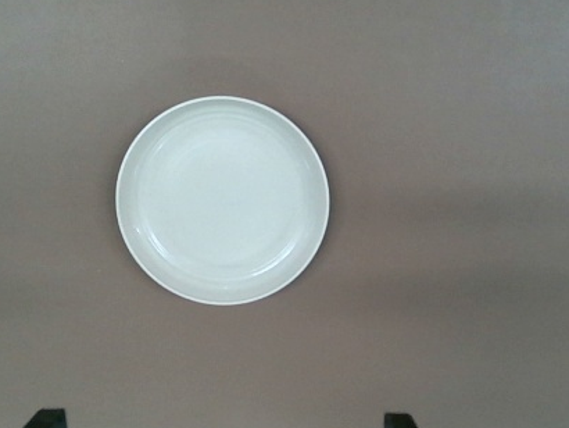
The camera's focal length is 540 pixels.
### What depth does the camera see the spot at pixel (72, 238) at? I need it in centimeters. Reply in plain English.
The distance between the lens and the spot at pixel (72, 238) is 52.5 centimeters.

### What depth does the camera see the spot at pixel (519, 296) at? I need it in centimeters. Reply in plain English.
The distance between the lens and the spot at pixel (519, 296) is 56.1 centimeters.

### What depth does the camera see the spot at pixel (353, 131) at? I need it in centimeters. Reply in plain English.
The distance between the lens and the spot at pixel (353, 131) is 51.4 centimeters.

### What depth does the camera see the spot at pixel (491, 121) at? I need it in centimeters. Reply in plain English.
The distance between the lens and the spot at pixel (491, 121) is 51.8 centimeters.

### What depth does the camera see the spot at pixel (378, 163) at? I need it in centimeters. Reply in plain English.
The distance between the lens and the spot at pixel (378, 163) is 52.2 centimeters.

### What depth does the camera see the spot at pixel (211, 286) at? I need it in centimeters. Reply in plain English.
The distance between the lens and the spot at pixel (211, 286) is 53.0 centimeters.

